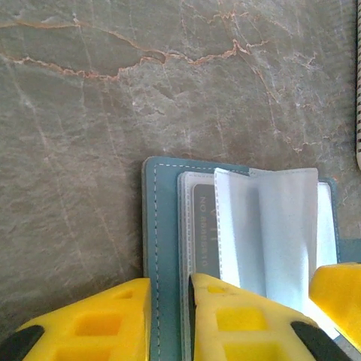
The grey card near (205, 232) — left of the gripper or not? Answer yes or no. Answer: No
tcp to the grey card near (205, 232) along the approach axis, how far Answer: Counting only the direction the gripper points, the grey card near (205, 232) is ahead of the jaw tips by 0.023 m.
